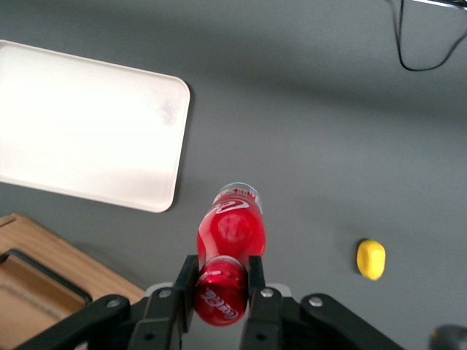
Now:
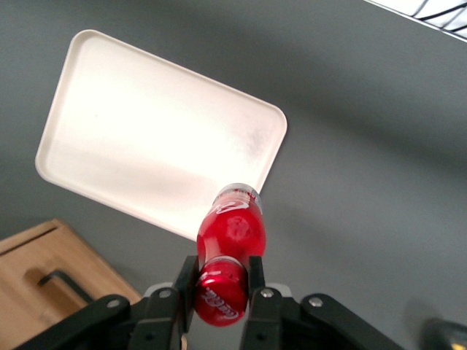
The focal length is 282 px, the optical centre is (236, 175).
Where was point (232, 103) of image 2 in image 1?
[139, 82]
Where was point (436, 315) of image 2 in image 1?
[364, 236]
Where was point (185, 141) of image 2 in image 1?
[107, 123]
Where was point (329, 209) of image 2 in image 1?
[247, 159]
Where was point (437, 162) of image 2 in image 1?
[334, 99]
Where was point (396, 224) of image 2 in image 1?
[310, 162]
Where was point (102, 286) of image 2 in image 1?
[63, 260]
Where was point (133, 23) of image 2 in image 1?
[36, 27]
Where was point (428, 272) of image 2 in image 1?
[348, 199]
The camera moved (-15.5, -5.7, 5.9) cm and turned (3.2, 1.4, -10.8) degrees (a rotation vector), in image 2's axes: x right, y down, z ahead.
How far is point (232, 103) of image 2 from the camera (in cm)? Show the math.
In image 1: (139, 82)
Lens distortion: small
Without the rotation = (139, 82) rotated by (-3.2, -1.4, 10.8) degrees = (151, 82)
Disparity in x = 151 − 232 = -81 px
Pixels from centre = 151 − 236 = -85 px
Depth = (focal length × move right − pixels from centre × move ahead) ÷ disparity = (282 × (-15.5) − (-85) × 5.9) ÷ (-81) = (-4371 − (-501.5)) ÷ (-81) = -3869.5 ÷ (-81) = 47.8 cm
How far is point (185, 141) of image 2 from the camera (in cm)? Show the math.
In image 1: (107, 123)
Lens distortion: small
Without the rotation = (107, 123) rotated by (-3.2, -1.4, 10.8) degrees = (111, 115)
Disparity in x = 111 − 185 = -74 px
Pixels from centre = 111 − 236 = -125 px
Depth = (focal length × move right − pixels from centre × move ahead) ÷ disparity = (282 × (-15.5) − (-125) × 5.9) ÷ (-74) = (-4371 − (-737.5)) ÷ (-74) = -3633.5 ÷ (-74) = 49.1 cm
